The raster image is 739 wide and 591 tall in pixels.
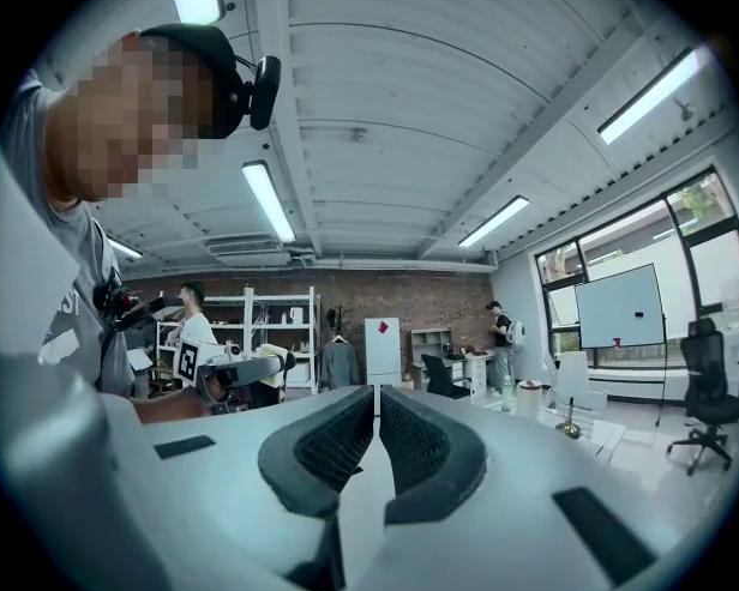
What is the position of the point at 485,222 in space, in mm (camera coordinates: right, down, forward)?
(1428, -913, 1934)

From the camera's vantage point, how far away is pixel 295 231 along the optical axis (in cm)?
244.5

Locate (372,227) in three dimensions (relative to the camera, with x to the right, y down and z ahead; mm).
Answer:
(44, -1071, 2745)

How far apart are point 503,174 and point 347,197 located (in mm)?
1713

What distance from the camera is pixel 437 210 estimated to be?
7.527 ft

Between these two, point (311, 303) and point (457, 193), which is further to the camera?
point (311, 303)

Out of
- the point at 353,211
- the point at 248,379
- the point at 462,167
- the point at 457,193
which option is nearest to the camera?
the point at 248,379

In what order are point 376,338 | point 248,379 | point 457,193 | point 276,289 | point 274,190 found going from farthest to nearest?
point 276,289 > point 376,338 > point 457,193 > point 274,190 > point 248,379

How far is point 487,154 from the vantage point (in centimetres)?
130.5

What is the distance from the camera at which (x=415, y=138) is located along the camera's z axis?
1261 mm

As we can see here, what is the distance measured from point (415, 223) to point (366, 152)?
142.9 cm

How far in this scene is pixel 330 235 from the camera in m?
2.921

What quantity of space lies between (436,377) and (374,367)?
2.903ft

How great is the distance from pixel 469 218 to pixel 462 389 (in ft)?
8.194

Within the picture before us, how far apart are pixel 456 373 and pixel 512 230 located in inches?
109.54

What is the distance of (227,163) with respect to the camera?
1.289 meters

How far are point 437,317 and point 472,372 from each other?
4.075ft

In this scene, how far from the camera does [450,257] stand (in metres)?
3.885

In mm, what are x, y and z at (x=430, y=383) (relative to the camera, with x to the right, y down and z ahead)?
(859, 1250, 2363)

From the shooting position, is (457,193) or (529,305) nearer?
(457,193)

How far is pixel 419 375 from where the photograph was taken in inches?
113.87

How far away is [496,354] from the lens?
9.135 ft

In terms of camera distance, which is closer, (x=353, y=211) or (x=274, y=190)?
(x=274, y=190)
